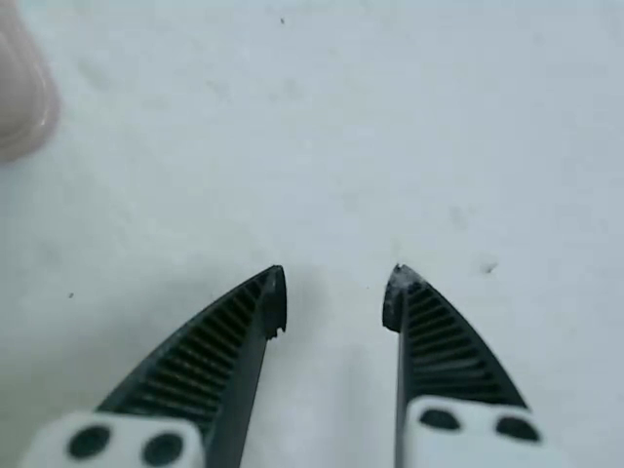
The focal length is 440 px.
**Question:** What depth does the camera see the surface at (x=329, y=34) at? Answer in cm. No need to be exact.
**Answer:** 19 centimetres

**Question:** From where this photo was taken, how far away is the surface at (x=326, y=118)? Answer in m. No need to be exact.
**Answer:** 0.18 metres

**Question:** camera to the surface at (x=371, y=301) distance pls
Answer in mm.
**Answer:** 168 millimetres

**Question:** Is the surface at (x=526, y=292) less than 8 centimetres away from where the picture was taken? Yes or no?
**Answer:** No

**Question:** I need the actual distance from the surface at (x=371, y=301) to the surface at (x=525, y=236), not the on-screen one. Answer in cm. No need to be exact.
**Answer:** 8 centimetres

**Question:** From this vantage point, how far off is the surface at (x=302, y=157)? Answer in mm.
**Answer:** 171 millimetres

